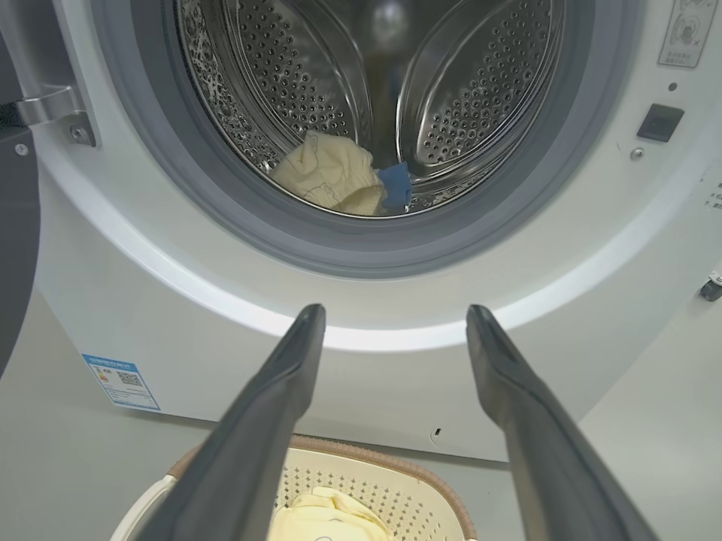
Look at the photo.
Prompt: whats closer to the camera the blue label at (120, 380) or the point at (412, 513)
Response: Going with the point at (412, 513).

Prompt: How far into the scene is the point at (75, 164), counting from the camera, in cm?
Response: I'd estimate 29.0 cm.

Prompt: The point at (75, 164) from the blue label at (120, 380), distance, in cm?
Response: My estimate is 27.4 cm.

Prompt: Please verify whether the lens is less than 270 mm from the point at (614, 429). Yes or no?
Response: No.

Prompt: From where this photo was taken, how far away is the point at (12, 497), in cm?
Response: About 43.7 cm.

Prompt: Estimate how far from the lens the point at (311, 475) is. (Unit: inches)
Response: Close to 15.7 in.

